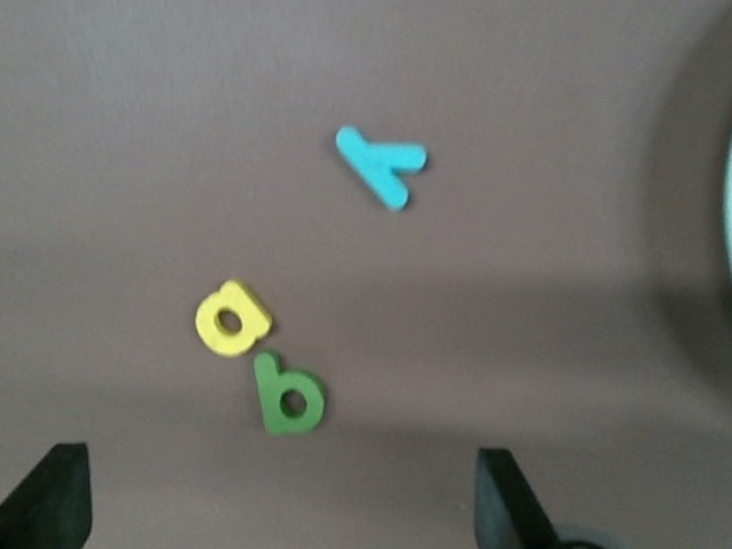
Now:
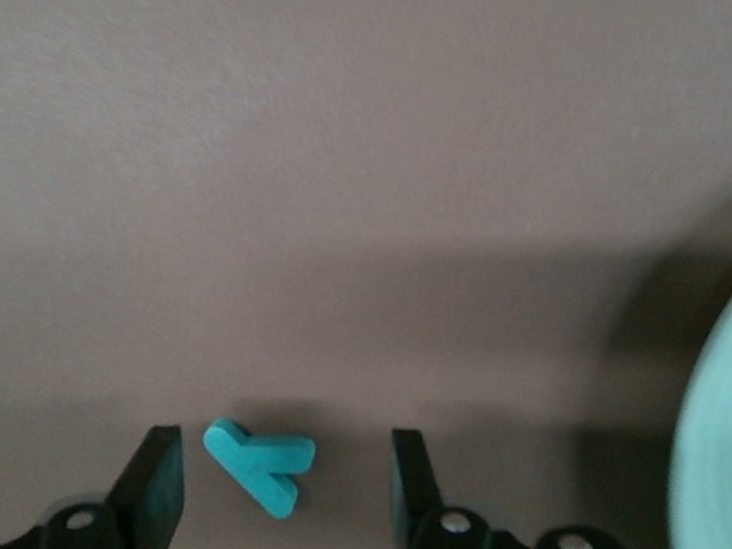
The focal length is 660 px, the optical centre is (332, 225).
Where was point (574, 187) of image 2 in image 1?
out of view
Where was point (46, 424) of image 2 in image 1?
[201, 134]
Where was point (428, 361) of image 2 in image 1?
[524, 87]
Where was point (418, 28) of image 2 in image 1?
out of view
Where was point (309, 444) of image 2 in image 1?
[423, 149]
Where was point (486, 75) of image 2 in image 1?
out of view
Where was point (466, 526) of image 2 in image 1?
on the gripper
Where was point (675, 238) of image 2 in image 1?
out of view
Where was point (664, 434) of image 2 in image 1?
[716, 154]
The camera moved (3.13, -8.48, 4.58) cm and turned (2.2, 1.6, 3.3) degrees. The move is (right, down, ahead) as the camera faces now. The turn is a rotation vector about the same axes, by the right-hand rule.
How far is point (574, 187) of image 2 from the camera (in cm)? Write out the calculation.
Match in image 1: out of view, so can't triangulate
Depth by eye ≈ 18.9 cm
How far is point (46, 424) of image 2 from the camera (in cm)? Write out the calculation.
Match in image 1: (201, 134)
Lens distortion: small
Without the rotation = (201, 134) rotated by (-2.2, -1.6, -3.3) degrees = (178, 167)
Parallax in y = 167 - 424 = -257 px
Pixels from centre = 167 - 225 = -58 px
Depth = (focal length × move down - pixels from centre × move ahead) / parallax = (660 × (-8.48) - (-58) × 4.58) / (-257) = (-5596.8 - (-265.64)) / (-257) = -5331.16 / (-257) = 20.7 cm
